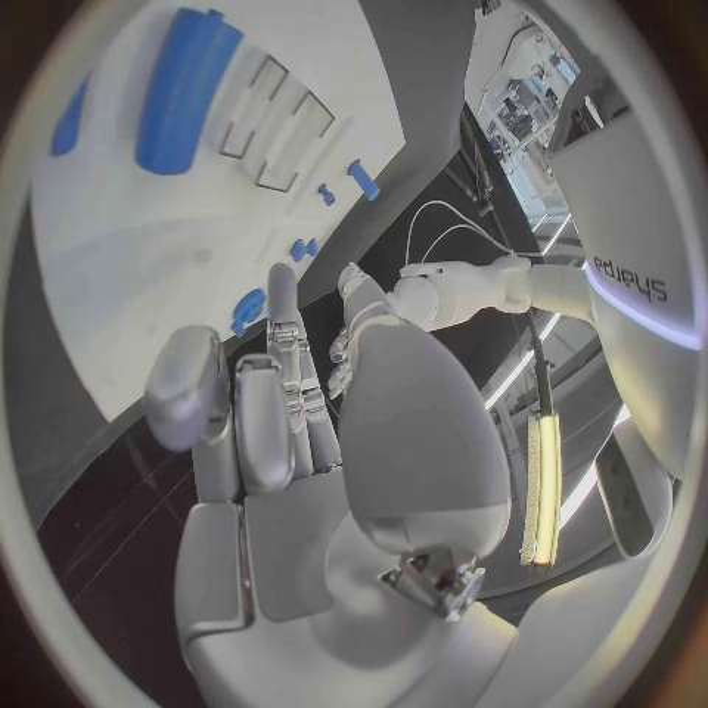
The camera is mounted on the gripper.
Q: quick check: the spot at pixel (x=497, y=198) or the spot at pixel (x=516, y=456) closer to cam?
1. the spot at pixel (x=516, y=456) 2. the spot at pixel (x=497, y=198)
A: 2
Q: Quick one: depth of the spot at pixel (x=339, y=245)?
1. 0.300m 2. 0.453m
A: 2
Q: Estimate the distance between the camera and the spot at pixel (x=472, y=350).
1. 0.923m 2. 0.494m 3. 1.725m 4. 0.265m
A: 1
Q: Could you check which is nearer to the camera, the spot at pixel (x=320, y=316) or the spot at pixel (x=286, y=216)?
1. the spot at pixel (x=286, y=216) 2. the spot at pixel (x=320, y=316)
A: 1
Q: The spot at pixel (x=320, y=316) to the spot at pixel (x=286, y=216), how far?
1. 0.367m 2. 0.751m
A: 2
Q: Estimate the distance that separates the spot at pixel (x=339, y=245) and the spot at pixel (x=516, y=456).
1. 2.610m 2. 1.203m 3. 0.555m 4. 0.256m
A: 1
Q: Camera-to-spot at pixel (x=471, y=363) range?
1. 1.924m 2. 1.350m 3. 0.947m
A: 3
Q: Could you work out the distance between the spot at pixel (x=497, y=198) and the spot at pixel (x=472, y=350)?
1. 0.794m 2. 1.791m 3. 1.192m 4. 2.689m
A: 1
